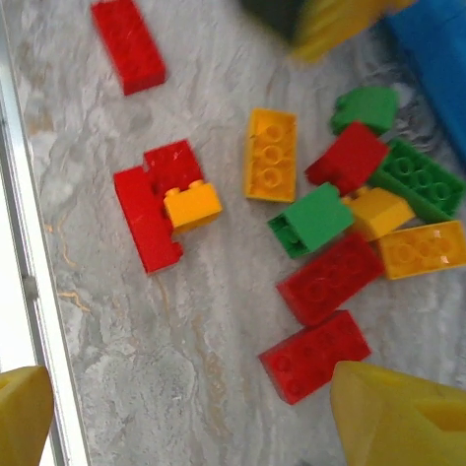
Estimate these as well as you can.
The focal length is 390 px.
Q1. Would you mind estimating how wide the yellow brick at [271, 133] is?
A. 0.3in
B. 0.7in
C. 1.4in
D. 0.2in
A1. C. 1.4in

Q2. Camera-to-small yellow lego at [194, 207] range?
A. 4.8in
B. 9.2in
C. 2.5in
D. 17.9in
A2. B. 9.2in

